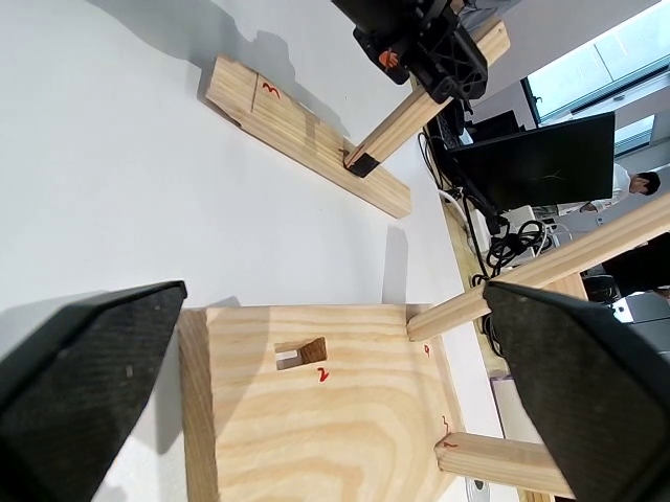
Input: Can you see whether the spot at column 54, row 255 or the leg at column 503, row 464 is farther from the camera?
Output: leg at column 503, row 464
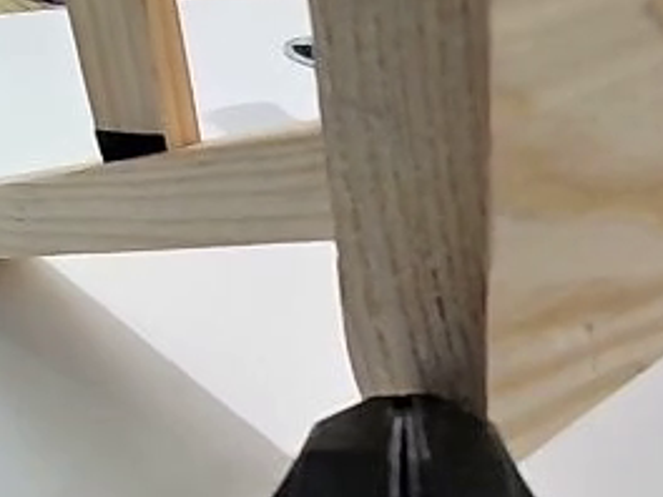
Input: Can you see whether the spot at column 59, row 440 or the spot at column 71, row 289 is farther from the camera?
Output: spot at column 71, row 289
